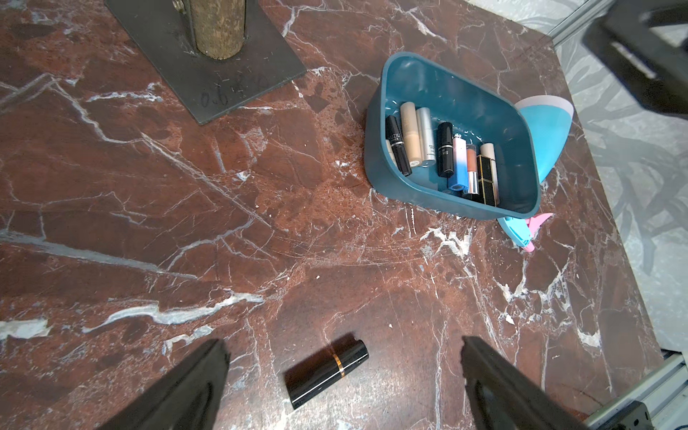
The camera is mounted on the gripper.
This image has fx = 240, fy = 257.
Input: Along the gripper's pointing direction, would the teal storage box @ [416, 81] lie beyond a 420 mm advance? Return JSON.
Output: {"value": false}
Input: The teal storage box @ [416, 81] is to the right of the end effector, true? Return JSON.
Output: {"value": true}
